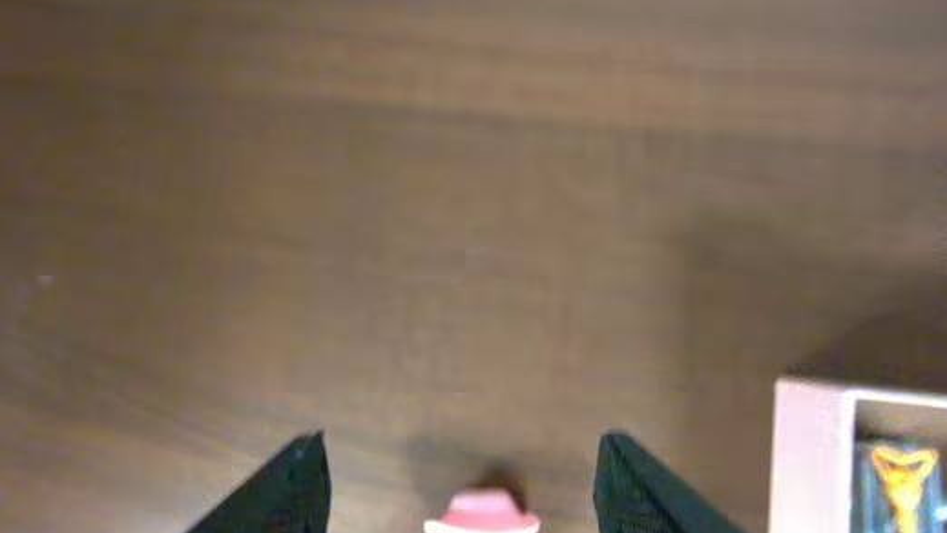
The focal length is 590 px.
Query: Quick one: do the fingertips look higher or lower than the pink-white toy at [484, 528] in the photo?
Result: higher
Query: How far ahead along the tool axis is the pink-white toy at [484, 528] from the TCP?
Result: approx. 161 mm
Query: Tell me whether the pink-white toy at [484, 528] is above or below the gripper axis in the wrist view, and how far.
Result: down 213 mm
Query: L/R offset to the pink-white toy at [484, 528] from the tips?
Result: right 10 mm
